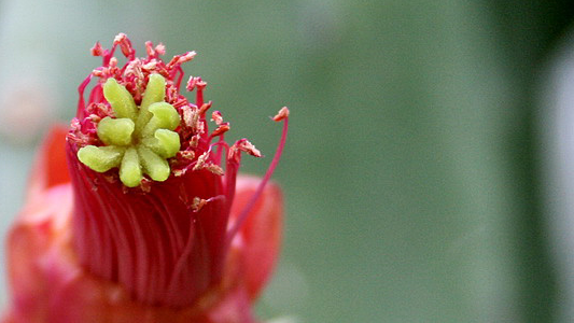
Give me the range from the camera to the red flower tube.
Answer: Approx. 13.1 cm
